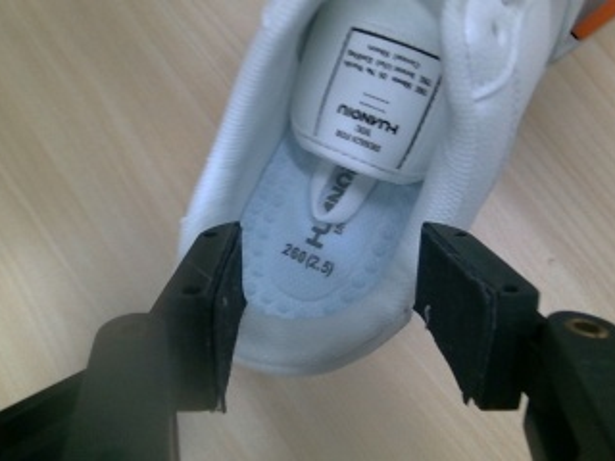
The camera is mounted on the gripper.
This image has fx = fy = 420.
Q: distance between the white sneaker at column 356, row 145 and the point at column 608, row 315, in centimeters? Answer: approx 14.9 cm
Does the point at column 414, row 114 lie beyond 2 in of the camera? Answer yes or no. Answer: Yes
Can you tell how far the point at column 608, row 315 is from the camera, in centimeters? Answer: Somewhere near 19.8 cm.
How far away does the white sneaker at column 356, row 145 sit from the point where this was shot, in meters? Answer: Looks like 0.151 m.
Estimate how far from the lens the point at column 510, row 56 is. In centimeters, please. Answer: It's 12.5 cm away.
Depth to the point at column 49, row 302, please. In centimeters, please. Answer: It's about 21.1 cm away.
